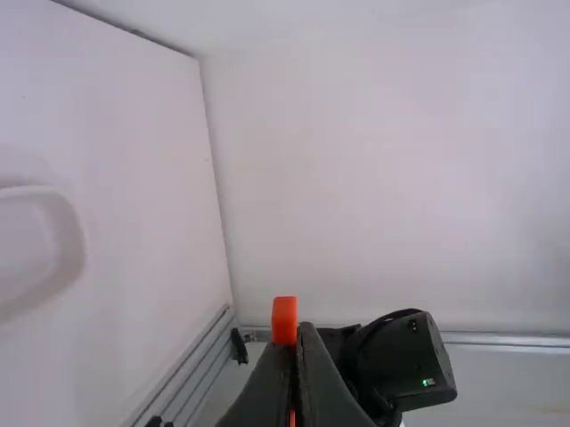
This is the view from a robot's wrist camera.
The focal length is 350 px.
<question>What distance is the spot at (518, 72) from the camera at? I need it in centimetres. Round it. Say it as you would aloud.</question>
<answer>seventy-seven centimetres</answer>
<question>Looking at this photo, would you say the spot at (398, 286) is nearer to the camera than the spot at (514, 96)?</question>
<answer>nope</answer>
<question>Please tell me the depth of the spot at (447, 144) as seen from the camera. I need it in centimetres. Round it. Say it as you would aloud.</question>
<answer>eighty-three centimetres</answer>
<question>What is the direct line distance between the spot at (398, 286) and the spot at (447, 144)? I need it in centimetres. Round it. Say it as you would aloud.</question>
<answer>thirty-nine centimetres</answer>
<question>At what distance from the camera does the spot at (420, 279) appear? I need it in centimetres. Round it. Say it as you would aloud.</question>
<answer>ninety-two centimetres</answer>
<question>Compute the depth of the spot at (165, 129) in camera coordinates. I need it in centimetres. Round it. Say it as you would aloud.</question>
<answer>seventy-five centimetres</answer>
